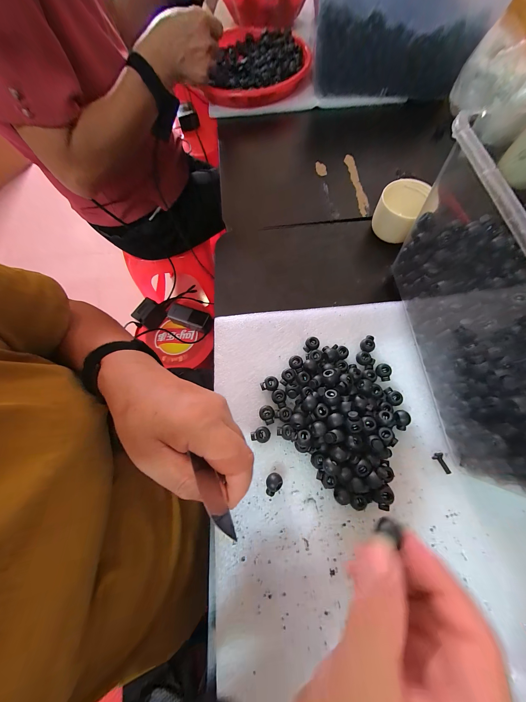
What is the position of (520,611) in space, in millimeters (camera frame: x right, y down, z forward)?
(212, 214, 190)

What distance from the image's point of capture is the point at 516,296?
0.230m

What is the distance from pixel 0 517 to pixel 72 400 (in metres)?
0.075

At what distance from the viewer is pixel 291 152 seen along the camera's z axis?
0.445 meters

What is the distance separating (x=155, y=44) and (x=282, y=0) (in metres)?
0.282

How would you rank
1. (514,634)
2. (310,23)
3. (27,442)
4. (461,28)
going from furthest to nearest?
(310,23) → (461,28) → (514,634) → (27,442)

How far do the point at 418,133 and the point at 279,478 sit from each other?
0.593 metres

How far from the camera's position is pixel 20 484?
14.0cm

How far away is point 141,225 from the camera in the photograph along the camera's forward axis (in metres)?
0.526

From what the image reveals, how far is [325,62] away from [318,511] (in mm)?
669

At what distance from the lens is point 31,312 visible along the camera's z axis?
0.206 meters

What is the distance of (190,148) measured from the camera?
2.580ft

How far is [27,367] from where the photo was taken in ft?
0.581

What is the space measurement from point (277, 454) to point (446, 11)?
0.691m

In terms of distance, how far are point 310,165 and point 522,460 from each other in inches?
20.44

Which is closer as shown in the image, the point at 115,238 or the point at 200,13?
the point at 200,13

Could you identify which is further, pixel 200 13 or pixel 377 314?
pixel 200 13

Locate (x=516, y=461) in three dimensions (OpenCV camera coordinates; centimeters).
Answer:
(18.0, 7.9, 16.4)

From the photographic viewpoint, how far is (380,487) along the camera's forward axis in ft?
0.661

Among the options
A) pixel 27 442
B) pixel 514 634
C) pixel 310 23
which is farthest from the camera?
pixel 310 23

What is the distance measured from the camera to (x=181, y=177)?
20.34 inches

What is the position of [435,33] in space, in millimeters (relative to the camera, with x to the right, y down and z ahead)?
(260, -477, 347)

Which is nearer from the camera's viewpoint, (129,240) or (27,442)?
(27,442)
